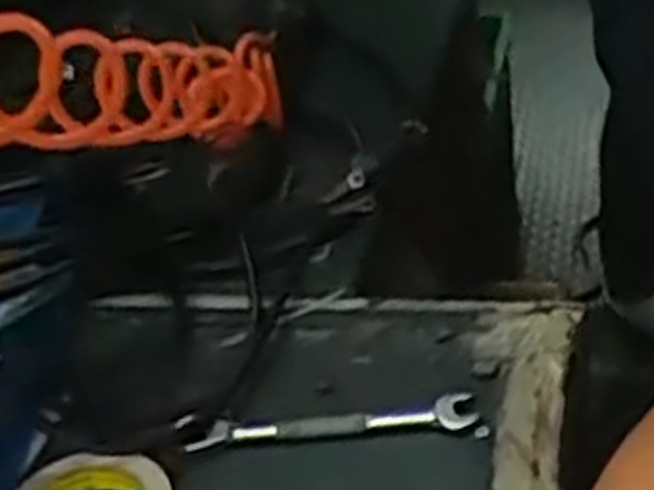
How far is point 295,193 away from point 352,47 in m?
0.423

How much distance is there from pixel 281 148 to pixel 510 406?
0.384m

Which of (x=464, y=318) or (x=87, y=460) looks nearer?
(x=87, y=460)

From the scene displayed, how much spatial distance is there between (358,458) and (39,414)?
0.221 meters

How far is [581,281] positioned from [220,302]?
3.926 ft

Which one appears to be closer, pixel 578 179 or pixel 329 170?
pixel 329 170

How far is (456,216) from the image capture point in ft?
6.531

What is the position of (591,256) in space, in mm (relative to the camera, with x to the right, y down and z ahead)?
(472, 19, 2116)

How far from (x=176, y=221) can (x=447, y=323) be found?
247mm

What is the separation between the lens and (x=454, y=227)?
6.566ft

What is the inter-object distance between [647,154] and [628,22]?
19.7 centimetres

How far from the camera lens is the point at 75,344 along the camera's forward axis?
0.943m

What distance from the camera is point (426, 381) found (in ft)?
2.816

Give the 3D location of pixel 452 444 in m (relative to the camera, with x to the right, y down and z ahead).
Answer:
(0.085, 0.136, 0.809)

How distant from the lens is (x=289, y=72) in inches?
54.36

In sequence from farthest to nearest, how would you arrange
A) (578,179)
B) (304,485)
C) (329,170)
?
(578,179)
(329,170)
(304,485)

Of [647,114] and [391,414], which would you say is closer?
[391,414]

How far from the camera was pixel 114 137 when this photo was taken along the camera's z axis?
29.74 inches

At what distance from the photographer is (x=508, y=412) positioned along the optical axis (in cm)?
82.1

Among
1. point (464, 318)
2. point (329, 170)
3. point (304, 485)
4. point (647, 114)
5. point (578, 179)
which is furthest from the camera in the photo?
point (578, 179)

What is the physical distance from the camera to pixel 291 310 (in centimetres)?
94.5

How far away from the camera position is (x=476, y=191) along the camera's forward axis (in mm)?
2002

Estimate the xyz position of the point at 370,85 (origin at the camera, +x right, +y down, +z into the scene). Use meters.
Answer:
(0.057, -0.199, 1.530)
